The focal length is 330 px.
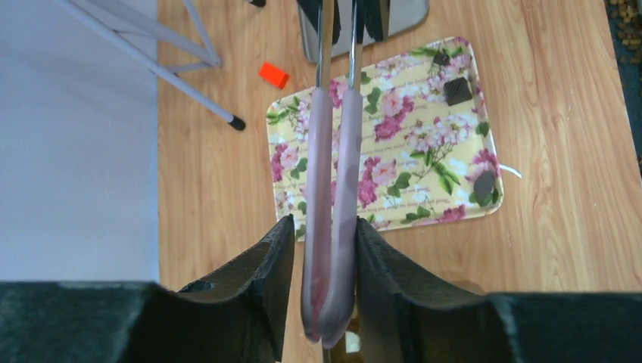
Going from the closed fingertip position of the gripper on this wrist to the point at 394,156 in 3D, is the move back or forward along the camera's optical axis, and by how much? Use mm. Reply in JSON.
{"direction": "forward", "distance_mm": 266}

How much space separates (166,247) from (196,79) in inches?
12.58

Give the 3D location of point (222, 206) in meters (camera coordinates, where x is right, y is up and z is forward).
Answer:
(-0.176, -0.036, 0.550)

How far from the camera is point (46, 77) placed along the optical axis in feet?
1.647

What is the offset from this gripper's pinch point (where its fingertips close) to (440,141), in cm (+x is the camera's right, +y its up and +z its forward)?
(13.8, 7.0, 24.3)

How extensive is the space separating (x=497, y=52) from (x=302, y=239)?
0.375 meters

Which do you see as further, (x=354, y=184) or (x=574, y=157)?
(x=574, y=157)

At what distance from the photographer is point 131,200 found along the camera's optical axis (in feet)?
1.958

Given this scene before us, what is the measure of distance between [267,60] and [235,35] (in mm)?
96

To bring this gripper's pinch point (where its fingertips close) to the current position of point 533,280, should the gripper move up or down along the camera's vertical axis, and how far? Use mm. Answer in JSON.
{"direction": "down", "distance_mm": 84}

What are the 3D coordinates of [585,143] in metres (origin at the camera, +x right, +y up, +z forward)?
(0.264, 0.042, 0.330)

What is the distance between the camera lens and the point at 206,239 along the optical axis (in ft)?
1.842

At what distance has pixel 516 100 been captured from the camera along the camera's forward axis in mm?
362

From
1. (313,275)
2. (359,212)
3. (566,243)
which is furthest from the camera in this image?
(359,212)

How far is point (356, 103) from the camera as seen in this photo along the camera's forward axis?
128 mm

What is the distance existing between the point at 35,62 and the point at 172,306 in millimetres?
658

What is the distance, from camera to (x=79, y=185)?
0.526 meters

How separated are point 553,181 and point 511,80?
0.121m

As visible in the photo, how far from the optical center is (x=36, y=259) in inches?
18.44

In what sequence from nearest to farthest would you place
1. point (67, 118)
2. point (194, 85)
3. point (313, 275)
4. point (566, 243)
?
point (313, 275) < point (566, 243) < point (67, 118) < point (194, 85)

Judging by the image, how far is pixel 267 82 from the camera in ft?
1.732

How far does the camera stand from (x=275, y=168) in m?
0.491

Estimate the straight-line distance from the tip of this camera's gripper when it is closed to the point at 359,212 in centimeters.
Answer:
28.8

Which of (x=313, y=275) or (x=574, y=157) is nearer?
(x=313, y=275)

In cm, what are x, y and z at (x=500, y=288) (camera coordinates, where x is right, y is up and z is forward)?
(18.9, -11.4, 35.5)

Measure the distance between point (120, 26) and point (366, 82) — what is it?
412mm
